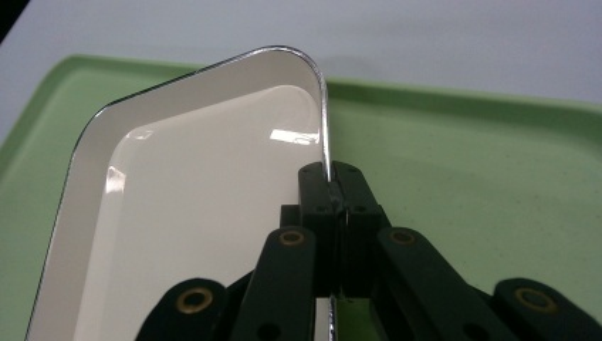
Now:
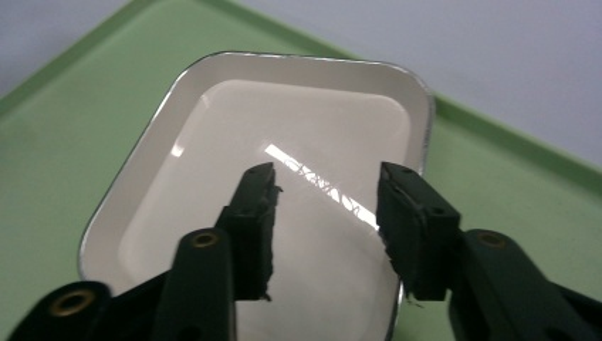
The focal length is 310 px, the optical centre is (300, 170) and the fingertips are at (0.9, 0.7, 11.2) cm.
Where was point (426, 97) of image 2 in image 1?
[311, 67]
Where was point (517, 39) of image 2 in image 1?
out of view
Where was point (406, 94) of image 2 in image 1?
[296, 73]
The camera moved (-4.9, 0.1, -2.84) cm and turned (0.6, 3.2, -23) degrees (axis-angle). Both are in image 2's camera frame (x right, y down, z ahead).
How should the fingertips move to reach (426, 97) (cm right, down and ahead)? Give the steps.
Same point in image 1: (311, 67)
Lens distortion: small
With the camera's turn undone = (311, 67) rotated by (-0.6, -3.2, 23) degrees = (333, 80)
Shift in x = 333 - 426 = -93 px
Pixels from centre = 333 - 300 = 33 px
Depth = (focal length * move right - pixels from centre * move ahead) / shift = (310 * (-4.9) - 33 * (-2.84)) / (-93) = (-1519 - (-93.72)) / (-93) = -1425.28 / (-93) = 15.3 cm
Right of the camera = (x - centre x) * depth / focal length = (426 - 300) * 15.3 / 310 = 6.2 cm
Down from the camera = (y - centre y) * depth / focal length = (97 - 170) * 15.3 / 310 = -3.6 cm
From the fingertips = (right, down, depth) - fingertips = (6.2, -3.6, 15.3) - (0.9, 0.7, 11.2) = (5.3, -4.3, 4.1) cm
Is that point where the fingertips would close? no
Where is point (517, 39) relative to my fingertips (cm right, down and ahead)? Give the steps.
Same point in image 1: out of view, so can't triangulate
Estimated depth ~ 17.5 cm
Right of the camera ~ 12.4 cm
Down from the camera ~ -7.5 cm
From the fingertips = (right, down, depth) - fingertips = (12.4, -7.5, 17.5) - (0.9, 0.7, 11.2) = (11.5, -8.2, 6.3) cm
Is that point where the fingertips would close? no
